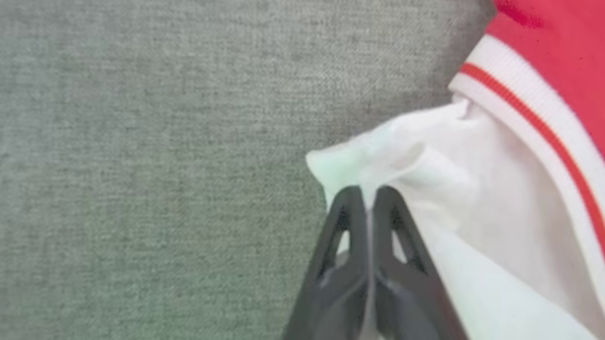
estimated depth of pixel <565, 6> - 138 millimeters
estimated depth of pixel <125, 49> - 127 millimeters
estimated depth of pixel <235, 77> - 129 millimeters
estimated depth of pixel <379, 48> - 132 millimeters
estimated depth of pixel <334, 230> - 89 millimeters
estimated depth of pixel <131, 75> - 127 millimeters
